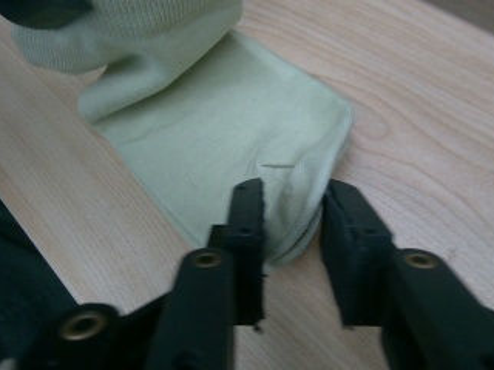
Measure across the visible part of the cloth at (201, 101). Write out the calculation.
Actual span: about 7.6 cm
Endpoints: (128, 166), (263, 48)
Apparent span = sqrt((263 - 128)^2 + (166 - 48)^2) = 179 px
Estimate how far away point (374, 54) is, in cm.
14.0
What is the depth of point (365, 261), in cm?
7.2
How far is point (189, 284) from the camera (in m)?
0.062
